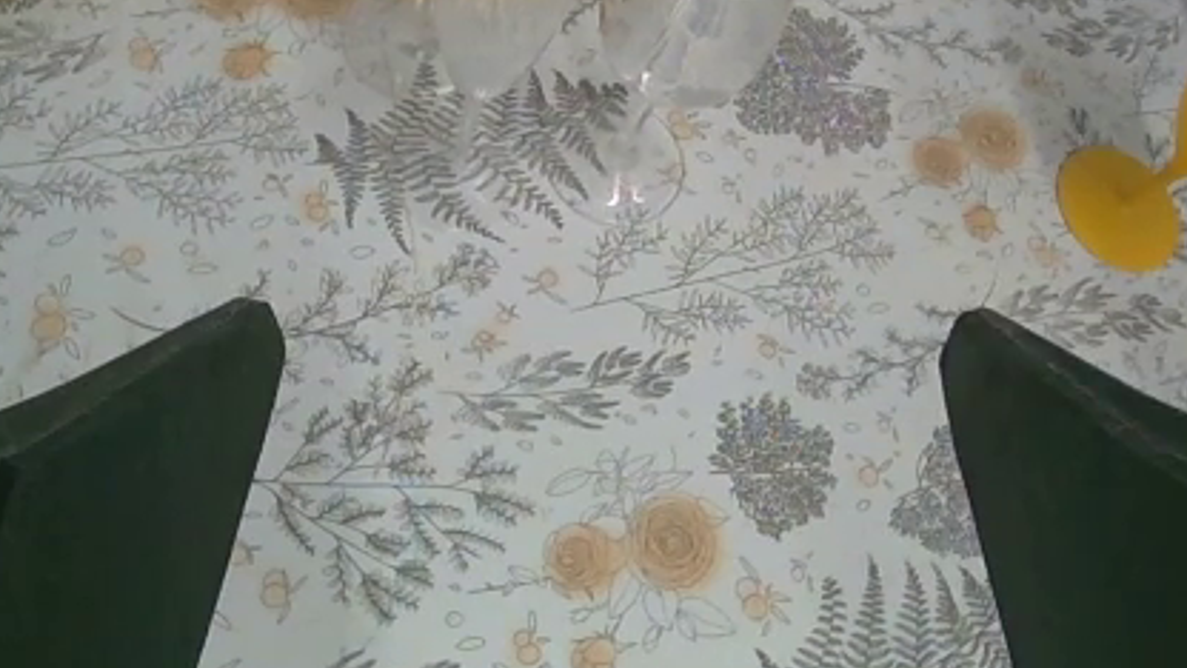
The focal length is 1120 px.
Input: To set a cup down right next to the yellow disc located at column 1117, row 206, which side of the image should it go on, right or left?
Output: Right.
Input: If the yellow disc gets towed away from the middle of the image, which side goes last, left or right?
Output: Left.
